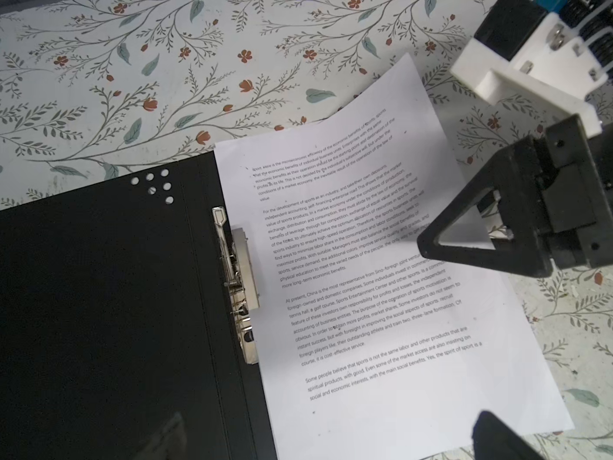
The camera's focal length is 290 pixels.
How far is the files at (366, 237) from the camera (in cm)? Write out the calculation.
Real size ≈ 30.5 cm
Edges: (331, 116), (429, 456)
Apparent size = √((429 − 331)² + (456 − 116)²) = 354 px
Depth = focal length × real size ÷ apparent size = 290 × 30.5 ÷ 354 = 25.0 cm
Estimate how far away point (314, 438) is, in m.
0.231
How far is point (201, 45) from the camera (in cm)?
34.1
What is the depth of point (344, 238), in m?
0.273
